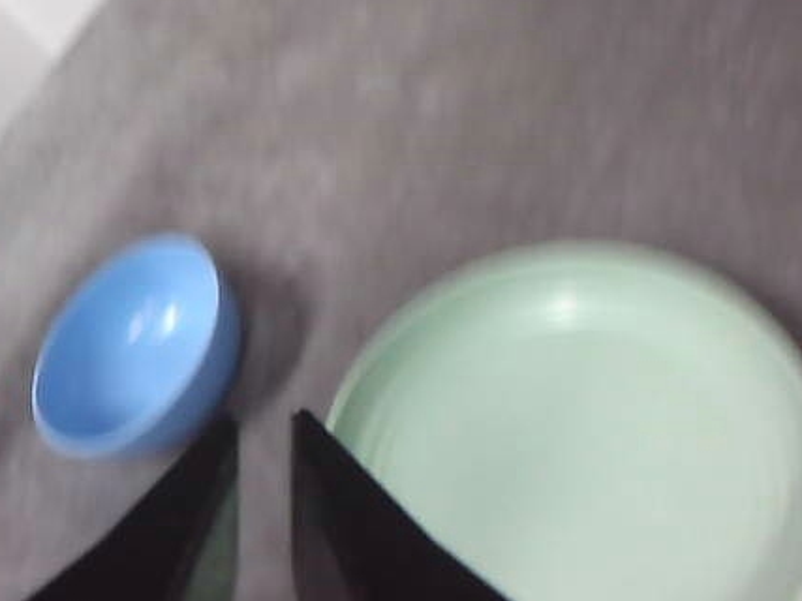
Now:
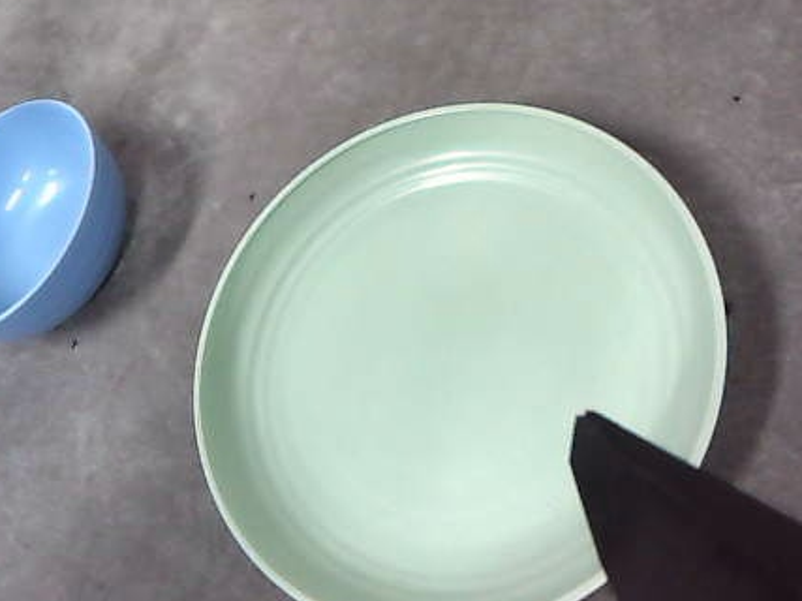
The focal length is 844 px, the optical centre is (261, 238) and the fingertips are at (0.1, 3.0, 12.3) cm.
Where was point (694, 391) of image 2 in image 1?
[799, 542]
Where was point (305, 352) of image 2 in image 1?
[416, 478]
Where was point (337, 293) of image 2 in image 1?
[444, 425]
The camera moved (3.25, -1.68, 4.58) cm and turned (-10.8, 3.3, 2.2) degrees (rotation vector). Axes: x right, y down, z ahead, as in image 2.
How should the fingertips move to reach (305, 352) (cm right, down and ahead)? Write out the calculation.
Same point in image 1: (416, 478)
Lens distortion: small
Without the rotation = (416, 478) rotated by (10.8, -3.3, -2.2) degrees = (367, 307)
Disparity in x = 367 − 305 = 62 px
Pixels from centre = 367 − 261 = 106 px
Depth = (focal length × move right − pixels from centre × move ahead) ÷ disparity = (844 × 3.25 − 106 × 4.58) ÷ 62 = (2743 − 485.48) ÷ 62 = 2257.52 ÷ 62 = 36.4 cm
Right of the camera = (x − centre x) × depth ÷ focal length = (305 − 261) × 36.4 ÷ 844 = 1.9 cm
Down from the camera = (y − centre y) × depth ÷ focal length = (352 − 238) × 36.4 ÷ 844 = 4.9 cm
Offset = (right, down, depth) − fingertips = (1.9, 4.9, 36.4) − (0.1, 3.0, 12.3) = (1.8, 1.9, 24.1) cm
If I closed now, would that point be between the fingertips? no
